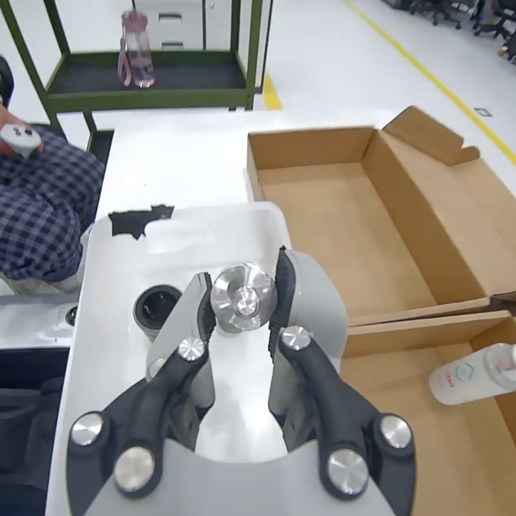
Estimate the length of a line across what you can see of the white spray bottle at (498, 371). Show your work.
True size ≈ 4.1 cm
Edge pixels: (492, 344), (504, 393)
Size in pixels = √((504 − 492)² + (393 − 344)²) = 50 px
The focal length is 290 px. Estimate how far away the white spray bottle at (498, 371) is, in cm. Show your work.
Depth = focal length × true size ÷ size in pixels = 290 × 4.1 ÷ 50 = 23.8 cm
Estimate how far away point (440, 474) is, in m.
0.263
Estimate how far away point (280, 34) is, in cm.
244.2
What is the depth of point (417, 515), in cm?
24.5
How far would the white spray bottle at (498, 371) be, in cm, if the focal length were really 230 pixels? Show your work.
Depth = focal length × true size ÷ size in pixels = 230 × 4.1 ÷ 50 = 18.9 cm
